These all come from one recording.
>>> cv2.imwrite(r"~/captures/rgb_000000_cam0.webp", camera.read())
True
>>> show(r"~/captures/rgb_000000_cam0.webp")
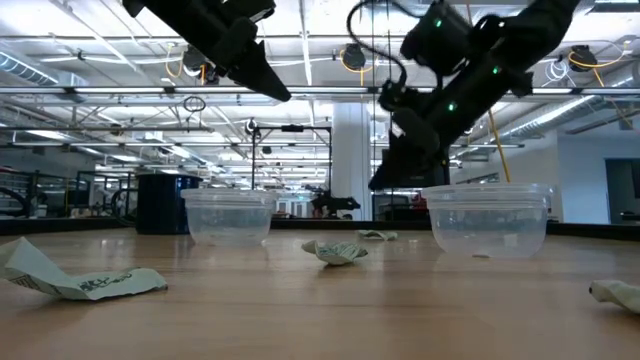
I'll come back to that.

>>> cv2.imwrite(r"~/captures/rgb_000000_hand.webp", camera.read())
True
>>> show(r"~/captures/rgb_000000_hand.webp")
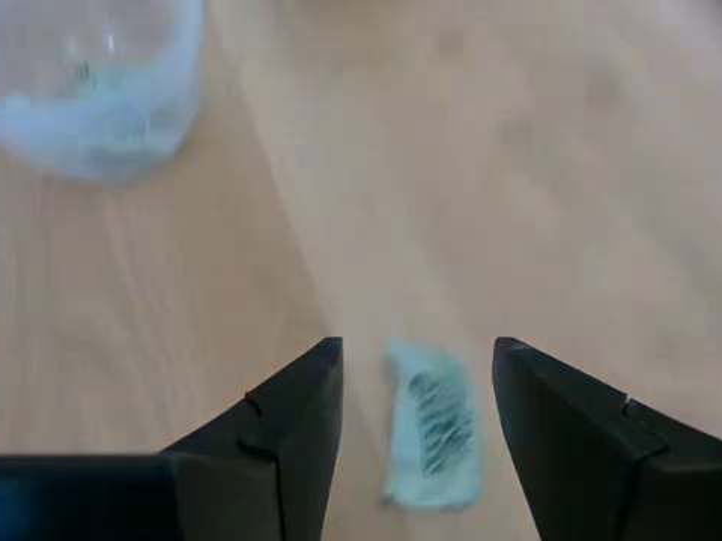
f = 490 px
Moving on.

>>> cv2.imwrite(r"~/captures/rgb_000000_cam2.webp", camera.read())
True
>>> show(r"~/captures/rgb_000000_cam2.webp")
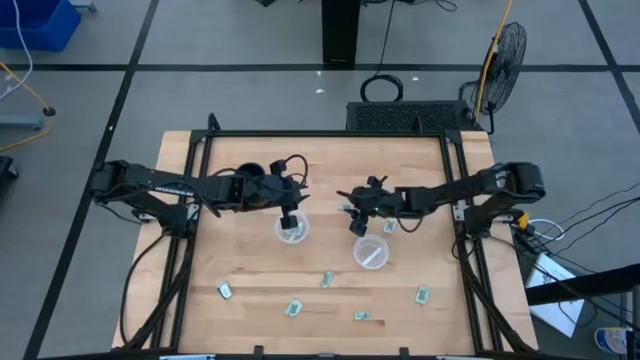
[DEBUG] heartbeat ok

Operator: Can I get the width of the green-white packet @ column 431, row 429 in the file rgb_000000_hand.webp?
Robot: about 2.9 cm
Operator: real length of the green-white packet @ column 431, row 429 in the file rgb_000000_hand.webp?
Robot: about 5.2 cm
